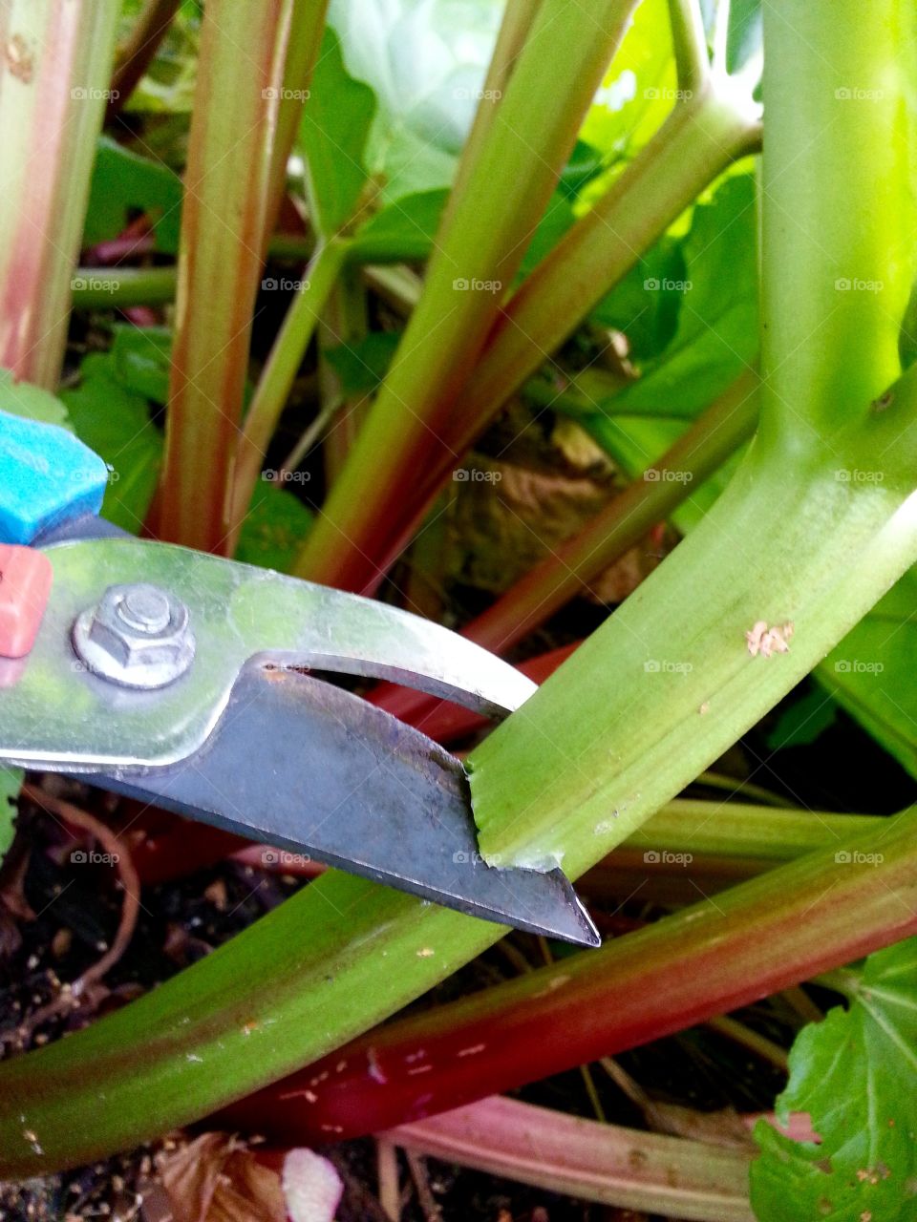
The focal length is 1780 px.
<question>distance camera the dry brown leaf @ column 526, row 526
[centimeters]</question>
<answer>about 40.3cm</answer>
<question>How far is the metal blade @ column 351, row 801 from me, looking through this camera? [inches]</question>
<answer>about 8.9in</answer>
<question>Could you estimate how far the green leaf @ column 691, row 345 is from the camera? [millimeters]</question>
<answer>about 344mm</answer>
